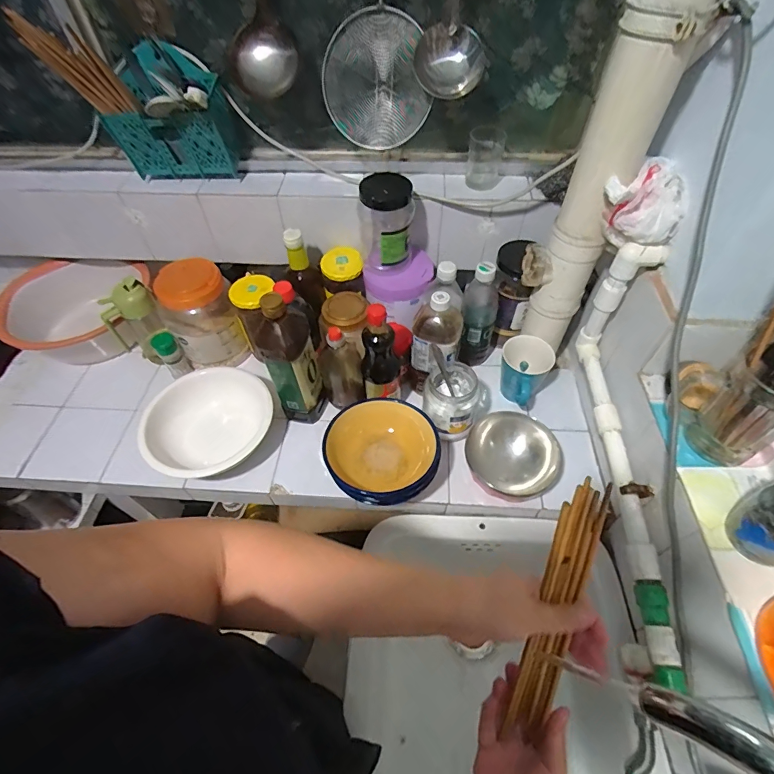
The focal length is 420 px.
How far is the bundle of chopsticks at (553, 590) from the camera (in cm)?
36.8
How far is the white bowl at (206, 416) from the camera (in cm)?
74.6
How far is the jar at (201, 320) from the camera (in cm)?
82.8
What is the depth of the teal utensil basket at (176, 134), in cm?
70.5
